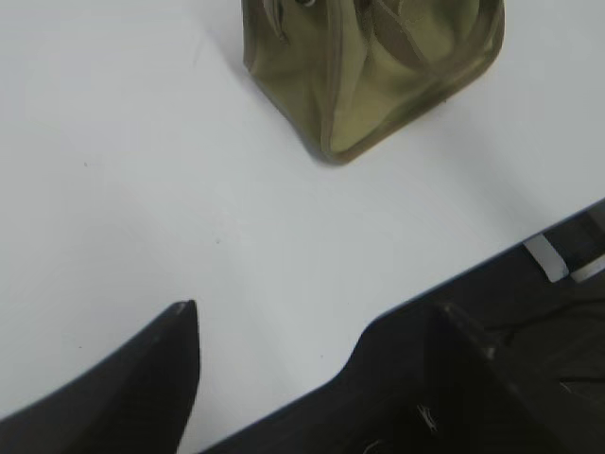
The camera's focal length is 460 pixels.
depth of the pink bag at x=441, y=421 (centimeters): Not in frame.
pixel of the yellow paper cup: Not in view.
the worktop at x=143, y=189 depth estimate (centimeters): 39
